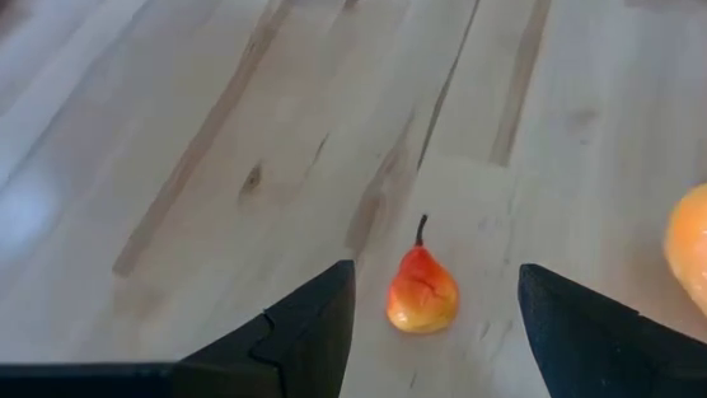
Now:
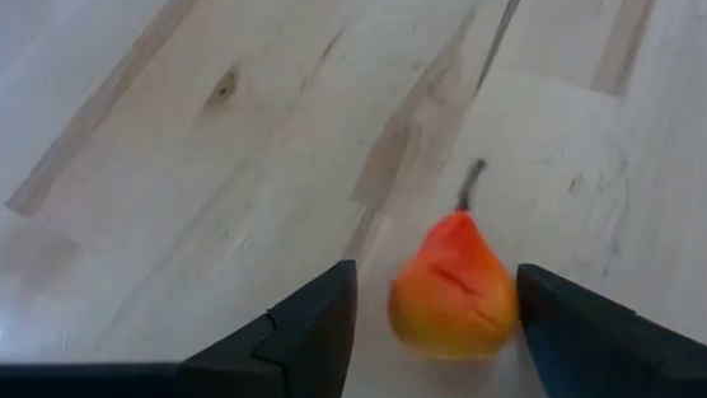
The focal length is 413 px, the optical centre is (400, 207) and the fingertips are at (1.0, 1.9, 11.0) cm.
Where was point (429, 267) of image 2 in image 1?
[409, 277]
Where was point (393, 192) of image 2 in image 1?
[370, 239]
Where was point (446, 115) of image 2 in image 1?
[400, 186]
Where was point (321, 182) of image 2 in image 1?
[323, 237]
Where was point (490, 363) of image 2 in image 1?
[447, 330]
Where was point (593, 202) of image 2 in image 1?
[492, 235]
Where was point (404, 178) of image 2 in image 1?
[377, 230]
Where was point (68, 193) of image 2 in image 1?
[152, 259]
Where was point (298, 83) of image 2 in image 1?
[303, 171]
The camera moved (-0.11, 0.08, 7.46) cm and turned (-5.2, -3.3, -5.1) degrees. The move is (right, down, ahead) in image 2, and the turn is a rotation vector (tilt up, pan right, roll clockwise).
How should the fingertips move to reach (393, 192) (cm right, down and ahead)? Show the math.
Same point in image 1: (370, 239)
Lens distortion: small
Corrected for the turn = (370, 239) rotated by (5.2, 3.3, 5.1) degrees = (393, 200)
Disparity in y = 200 − 192 = 8 px, too small to triangulate
Estimated depth ≈ 12.5 cm
Right of the camera = (x − centre x) × depth ÷ focal length = (393 − 400) × 12.5 ÷ 413 = -0.2 cm
Down from the camera = (y − centre y) × depth ÷ focal length = (192 − 207) × 12.5 ÷ 413 = -0.5 cm
From the fingertips = (right, down, depth) − fingertips = (-0.2, -0.5, 12.5) − (1.0, 1.9, 11.0) = (-1.2, -2.4, 1.5) cm
Between the fingers? no
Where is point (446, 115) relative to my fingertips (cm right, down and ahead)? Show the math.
Same point in image 1: (400, 186)
Lens distortion: small
Corrected for the turn = (400, 186) rotated by (5.2, 3.3, 5.1) degrees = (427, 149)
Disparity in y = 149 − 115 = 34 px
Pixels from centre = 149 − 207 = -58 px
Depth = (focal length × move down − pixels from centre × move ahead) ÷ disparity = (413 × 0.08 − (-58) × 7.46) ÷ 34 = (33.04 − (-432.68)) ÷ 34 = 465.72 ÷ 34 = 13.7 cm
Right of the camera = (x − centre x) × depth ÷ focal length = (446 − 400) × 13.7 ÷ 413 = 1.5 cm
Down from the camera = (y − centre y) × depth ÷ focal length = (115 − 207) × 13.7 ÷ 413 = -3.1 cm
From the fingertips = (right, down, depth) − fingertips = (1.5, -3.1, 13.7) − (1.0, 1.9, 11.0) = (0.5, -5.0, 2.7) cm
Between the fingers? no
